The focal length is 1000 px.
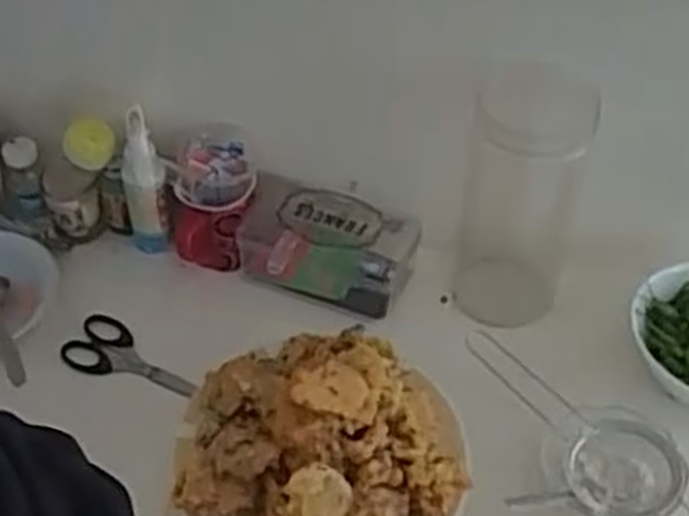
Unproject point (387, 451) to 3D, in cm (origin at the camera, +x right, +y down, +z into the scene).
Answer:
(3.0, 14.0, 72.3)

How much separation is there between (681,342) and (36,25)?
58.3cm

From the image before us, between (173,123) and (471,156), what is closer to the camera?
(471,156)

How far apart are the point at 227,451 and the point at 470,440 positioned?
19.7cm

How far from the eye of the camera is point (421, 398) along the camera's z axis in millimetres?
797

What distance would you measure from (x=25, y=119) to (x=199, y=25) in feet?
0.767

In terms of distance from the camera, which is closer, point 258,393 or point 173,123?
point 258,393

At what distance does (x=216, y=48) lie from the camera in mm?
770

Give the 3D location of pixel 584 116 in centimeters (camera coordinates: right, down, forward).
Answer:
(17.5, -10.3, 75.9)

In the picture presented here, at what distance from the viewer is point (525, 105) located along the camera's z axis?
2.474 ft

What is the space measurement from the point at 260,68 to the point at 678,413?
43.3 cm

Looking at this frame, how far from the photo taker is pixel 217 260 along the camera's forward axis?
0.901 meters

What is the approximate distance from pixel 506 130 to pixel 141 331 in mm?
396

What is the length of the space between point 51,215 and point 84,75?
160mm

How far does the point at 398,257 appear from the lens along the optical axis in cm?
89.4

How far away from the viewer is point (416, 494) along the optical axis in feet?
2.367

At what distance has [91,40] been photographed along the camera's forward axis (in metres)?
0.800

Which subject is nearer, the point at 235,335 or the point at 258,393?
the point at 258,393

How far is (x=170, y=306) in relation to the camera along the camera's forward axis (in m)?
0.936

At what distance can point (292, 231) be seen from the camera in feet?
2.859
